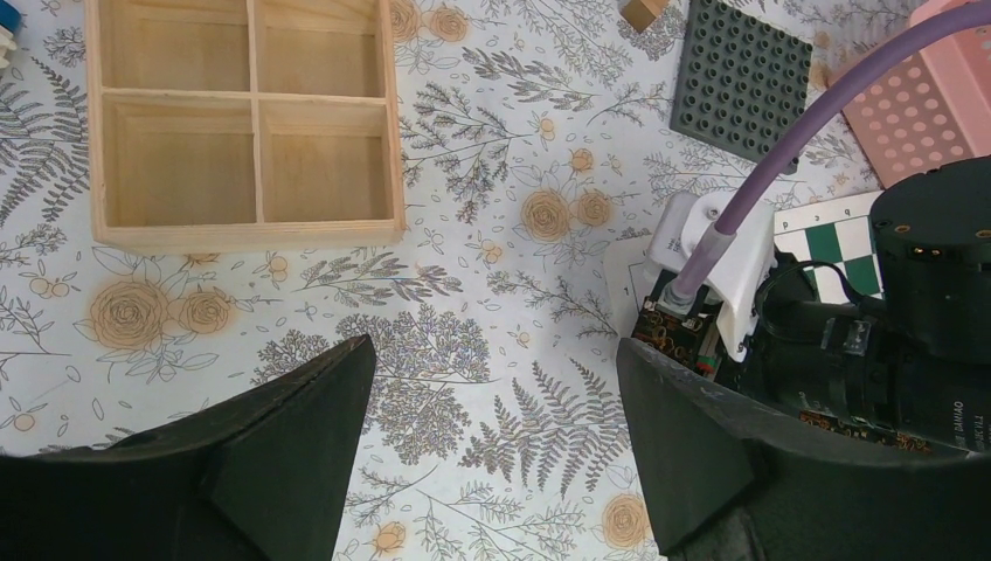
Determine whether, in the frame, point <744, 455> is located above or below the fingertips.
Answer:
below
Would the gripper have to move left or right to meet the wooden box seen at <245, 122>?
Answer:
left
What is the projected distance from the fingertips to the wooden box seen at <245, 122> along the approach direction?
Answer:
approximately 0.193 m
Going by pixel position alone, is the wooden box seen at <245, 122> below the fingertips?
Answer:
no
